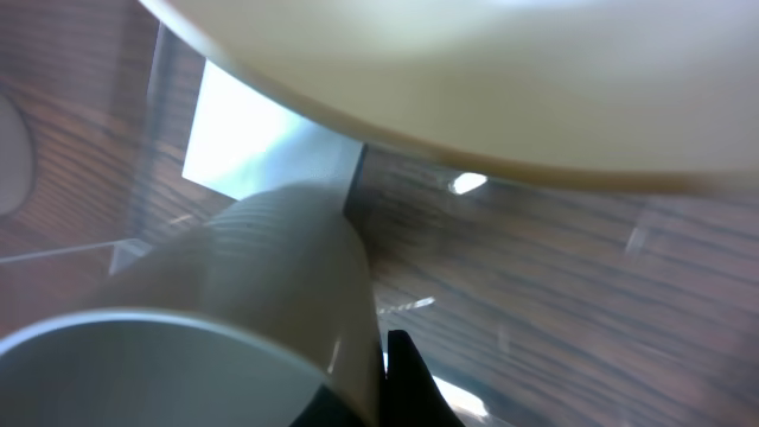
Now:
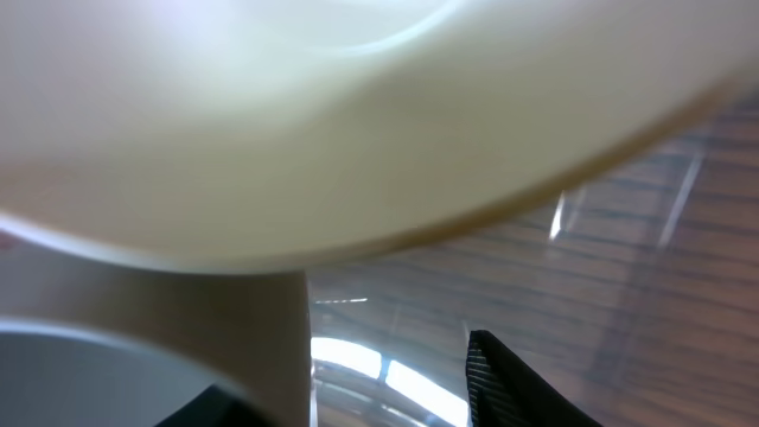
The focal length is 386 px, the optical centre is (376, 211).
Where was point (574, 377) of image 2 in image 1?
[697, 381]
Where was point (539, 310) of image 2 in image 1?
[669, 304]
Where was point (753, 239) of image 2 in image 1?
out of view
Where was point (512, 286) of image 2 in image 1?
[644, 276]
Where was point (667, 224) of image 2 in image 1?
out of view
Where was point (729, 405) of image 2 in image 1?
out of view
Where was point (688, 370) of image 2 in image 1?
out of view
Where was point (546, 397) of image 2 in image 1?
on the gripper
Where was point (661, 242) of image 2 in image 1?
out of view
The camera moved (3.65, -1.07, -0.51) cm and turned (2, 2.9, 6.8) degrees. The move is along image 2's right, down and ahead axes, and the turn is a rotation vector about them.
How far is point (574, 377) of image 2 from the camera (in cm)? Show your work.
Match in image 1: (697, 381)
Lens distortion: small
With the camera's turn undone = (697, 381) rotated by (-2, -2.9, -6.8) degrees = (687, 353)
Shift in x = 687 - 574 = 113 px
Pixels from centre = 687 - 376 = 311 px
Depth = (focal length * move right - pixels from centre * move ahead) / shift = (386 * 3.65 - 311 * (-0.51)) / 113 = (1408.9 - (-158.61)) / 113 = 1567.51 / 113 = 13.9 cm
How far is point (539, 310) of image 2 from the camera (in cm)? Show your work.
Match in image 1: (669, 304)
Lens distortion: small
With the camera's turn undone = (669, 304) rotated by (-2, -2.9, -6.8) degrees = (651, 281)
Shift in x = 651 - 539 = 112 px
Pixels from centre = 651 - 376 = 275 px
Depth = (focal length * move right - pixels from centre * move ahead) / shift = (386 * 3.65 - 275 * (-0.51)) / 112 = (1408.9 - (-140.25)) / 112 = 1549.15 / 112 = 13.8 cm
